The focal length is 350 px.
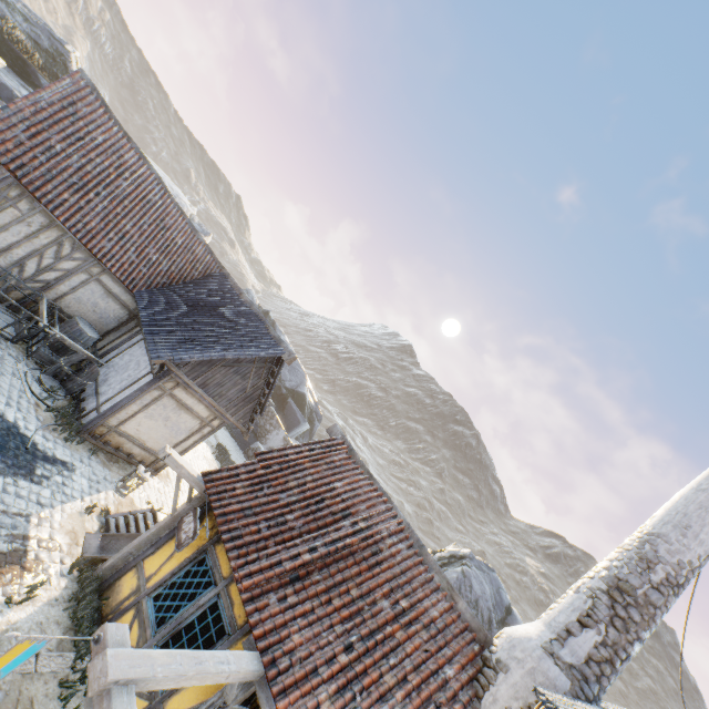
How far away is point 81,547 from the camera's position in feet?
24.8

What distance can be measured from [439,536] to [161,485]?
61086mm

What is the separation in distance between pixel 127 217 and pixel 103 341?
4439 millimetres

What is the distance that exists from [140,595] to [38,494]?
3.13 metres

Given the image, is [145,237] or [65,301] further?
[145,237]

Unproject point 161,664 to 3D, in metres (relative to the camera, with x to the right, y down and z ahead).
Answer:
(-1.99, 3.18, 3.64)

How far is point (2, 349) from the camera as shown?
369 inches

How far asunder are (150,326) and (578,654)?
1236 cm

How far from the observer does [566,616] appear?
6.07 meters

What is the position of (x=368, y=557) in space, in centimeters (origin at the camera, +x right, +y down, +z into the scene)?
(28, 413, 720)

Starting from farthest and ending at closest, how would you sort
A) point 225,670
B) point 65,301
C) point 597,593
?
point 65,301
point 597,593
point 225,670

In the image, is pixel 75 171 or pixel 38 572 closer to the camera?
pixel 38 572

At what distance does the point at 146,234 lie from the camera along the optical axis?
12.9 m

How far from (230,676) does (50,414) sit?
8469 mm

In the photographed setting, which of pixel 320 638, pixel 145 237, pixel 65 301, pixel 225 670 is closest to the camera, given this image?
pixel 225 670

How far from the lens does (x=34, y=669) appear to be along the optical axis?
5.39 meters

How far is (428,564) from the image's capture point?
7.39 metres

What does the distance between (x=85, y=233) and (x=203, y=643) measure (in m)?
11.5

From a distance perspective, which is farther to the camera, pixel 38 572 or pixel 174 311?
pixel 174 311

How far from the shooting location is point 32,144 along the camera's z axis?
31.8 ft

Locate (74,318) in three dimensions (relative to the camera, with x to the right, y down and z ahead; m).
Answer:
(-8.98, -1.16, 11.38)

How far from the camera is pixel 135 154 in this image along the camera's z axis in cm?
1259

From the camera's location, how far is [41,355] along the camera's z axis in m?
10.2
